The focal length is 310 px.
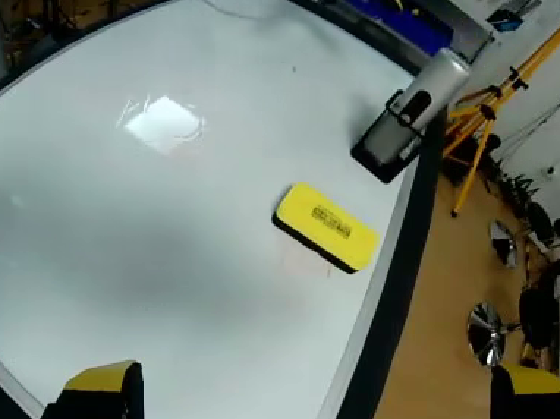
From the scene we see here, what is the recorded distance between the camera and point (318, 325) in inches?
11.06

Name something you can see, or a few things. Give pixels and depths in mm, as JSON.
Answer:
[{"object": "yellow eraser", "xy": [324, 227], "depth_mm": 313}, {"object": "grey probe", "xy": [427, 90], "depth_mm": 314}]

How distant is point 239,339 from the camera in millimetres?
251

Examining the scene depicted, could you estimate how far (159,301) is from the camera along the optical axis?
0.246m

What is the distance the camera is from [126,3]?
151.4cm

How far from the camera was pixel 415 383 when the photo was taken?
1068 millimetres

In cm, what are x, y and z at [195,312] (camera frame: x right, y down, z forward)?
(-7.5, 8.8, 25.1)

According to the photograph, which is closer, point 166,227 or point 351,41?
point 166,227

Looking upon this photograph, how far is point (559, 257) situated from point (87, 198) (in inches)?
133.86

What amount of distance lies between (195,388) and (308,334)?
11.7cm

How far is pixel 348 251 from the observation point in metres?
0.309

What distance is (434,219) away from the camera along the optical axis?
1.618 meters

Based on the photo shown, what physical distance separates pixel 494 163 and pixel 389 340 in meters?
2.590

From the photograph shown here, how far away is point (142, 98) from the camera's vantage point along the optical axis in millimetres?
357

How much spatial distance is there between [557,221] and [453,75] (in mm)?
1757

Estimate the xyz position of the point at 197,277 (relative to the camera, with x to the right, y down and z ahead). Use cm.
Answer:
(-7.6, 6.0, 26.9)

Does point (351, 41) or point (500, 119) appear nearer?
point (351, 41)

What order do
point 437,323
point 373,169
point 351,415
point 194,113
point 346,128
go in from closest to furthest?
point 351,415, point 194,113, point 373,169, point 346,128, point 437,323
